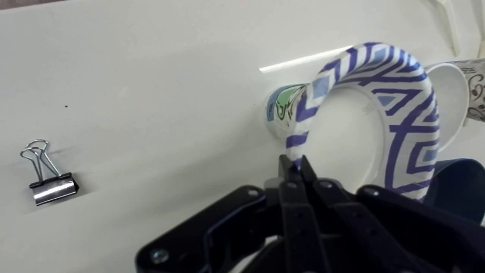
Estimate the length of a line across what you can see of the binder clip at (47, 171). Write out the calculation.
True size: about 5.7 cm
Opposite edges: (35, 139), (58, 198)
Apparent size = sqrt((58 - 35)^2 + (198 - 139)^2) = 63 px
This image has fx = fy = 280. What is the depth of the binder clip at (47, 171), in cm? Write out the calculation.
Depth = focal length * true size / apparent size = 280 * 5.7 / 63 = 25.3 cm
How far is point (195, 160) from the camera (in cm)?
30.5
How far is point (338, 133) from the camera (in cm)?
20.9
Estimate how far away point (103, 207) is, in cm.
28.2
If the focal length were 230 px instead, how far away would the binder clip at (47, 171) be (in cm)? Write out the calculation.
Depth = focal length * true size / apparent size = 230 * 5.7 / 63 = 20.8 cm
